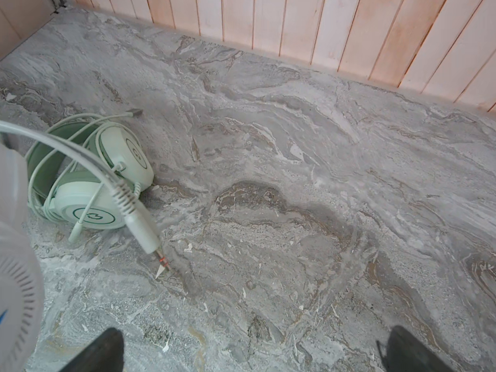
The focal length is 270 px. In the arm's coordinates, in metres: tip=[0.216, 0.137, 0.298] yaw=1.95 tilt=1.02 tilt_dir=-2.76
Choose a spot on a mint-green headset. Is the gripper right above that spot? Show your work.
Mint-green headset: at (69, 197)
Where the gripper would land: (253, 357)
Gap right in the picture ~ -0.227 m
Gap up in the picture ~ 0.163 m
Picture right, in the arm's axes = (cos(yaw), sin(yaw)) = (cos(1.95), sin(1.95)) = (-0.370, 0.929)
Picture up, in the arm's axes = (-sin(yaw), cos(yaw)) = (-0.929, -0.370)
Move = gap right * picture right + gap up * picture up = -0.227 * (-0.370, 0.929) + 0.163 * (-0.929, -0.370) = (-0.067, -0.271) m
New position = tip + move = (0.216, 0.137) + (-0.067, -0.271) = (0.149, -0.134) m
Length of the move = sqrt((-0.067)**2 + (-0.271)**2) = 0.279 m
Lined up (within 0.02 m)? 0.279 >= 0.02, so no
